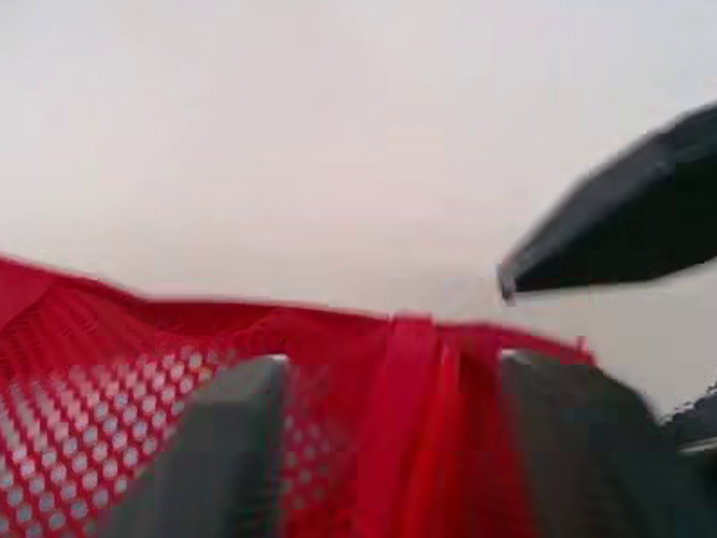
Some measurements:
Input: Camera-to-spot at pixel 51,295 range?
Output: 17.8 centimetres.
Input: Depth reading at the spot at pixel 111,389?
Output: 14.4 centimetres.
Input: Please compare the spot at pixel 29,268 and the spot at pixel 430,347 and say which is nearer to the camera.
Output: The spot at pixel 430,347.
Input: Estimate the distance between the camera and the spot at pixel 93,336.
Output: 15.8 centimetres.
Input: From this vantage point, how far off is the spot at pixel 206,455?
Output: 6.8 centimetres.
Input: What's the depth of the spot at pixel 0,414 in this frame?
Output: 13.8 centimetres.
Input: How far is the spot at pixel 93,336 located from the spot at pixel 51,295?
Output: 2.9 centimetres.
